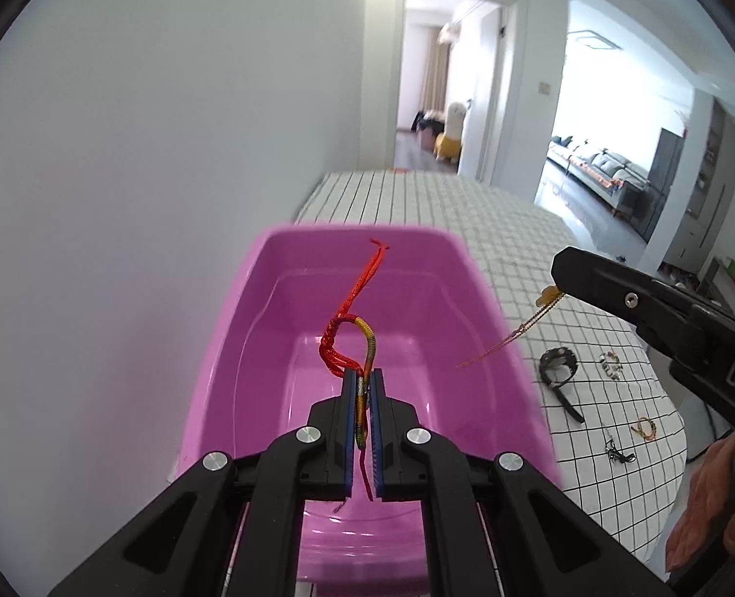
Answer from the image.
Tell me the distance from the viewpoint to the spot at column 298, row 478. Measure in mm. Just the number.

64

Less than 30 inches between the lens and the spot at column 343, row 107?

No.

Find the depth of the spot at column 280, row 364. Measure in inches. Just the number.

14.8

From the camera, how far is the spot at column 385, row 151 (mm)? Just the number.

2057

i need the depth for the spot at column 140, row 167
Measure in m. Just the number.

0.215

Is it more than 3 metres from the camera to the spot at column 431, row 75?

Yes.

